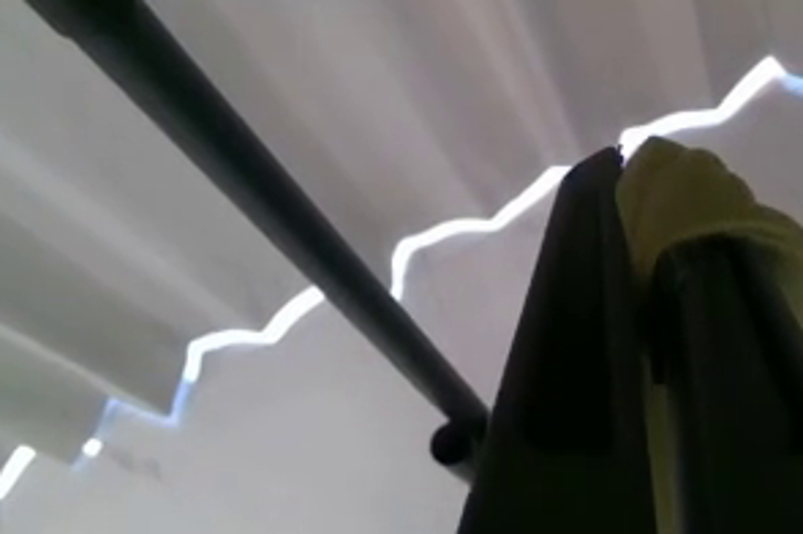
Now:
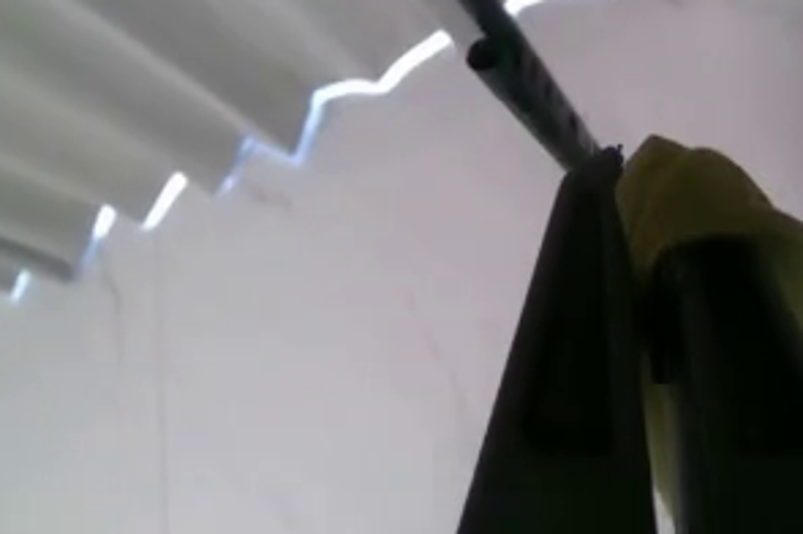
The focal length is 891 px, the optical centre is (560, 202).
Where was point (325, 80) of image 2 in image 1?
[202, 331]
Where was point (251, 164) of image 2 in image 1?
[116, 427]
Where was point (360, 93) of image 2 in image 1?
[243, 344]
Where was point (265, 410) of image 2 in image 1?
out of view
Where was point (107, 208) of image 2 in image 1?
out of view
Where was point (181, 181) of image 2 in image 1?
[28, 454]
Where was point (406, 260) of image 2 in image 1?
out of view
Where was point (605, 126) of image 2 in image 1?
hidden
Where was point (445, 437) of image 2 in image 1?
out of view
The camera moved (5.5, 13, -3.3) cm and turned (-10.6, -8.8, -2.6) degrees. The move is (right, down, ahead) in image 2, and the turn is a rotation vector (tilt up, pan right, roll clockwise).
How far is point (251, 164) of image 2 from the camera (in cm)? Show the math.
In image 1: (116, 427)
Lens distortion: small
Without the rotation = (116, 427) rotated by (10.6, 8.8, 2.6) degrees = (280, 234)
Disparity in y = 234 - 164 = 70 px
Pixels from centre = 234 - 202 = 32 px
Depth = (focal length * move down - pixels from centre * move ahead) / disparity = (891 * 13 - 32 * (-3.3)) / 70 = (11583 - (-105.6)) / 70 = 11688.6 / 70 = 167.0 cm
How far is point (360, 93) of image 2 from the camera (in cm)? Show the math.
In image 1: (243, 344)
Lens distortion: small
Without the rotation = (243, 344) rotated by (10.6, 8.8, 2.6) degrees = (391, 165)
Disparity in y = 165 - 93 = 72 px
Pixels from centre = 165 - 202 = -37 px
Depth = (focal length * move down - pixels from centre * move ahead) / disparity = (891 * 13 - (-37) * (-3.3)) / 72 = (11583 - 122.1) / 72 = 11460.9 / 72 = 159.2 cm
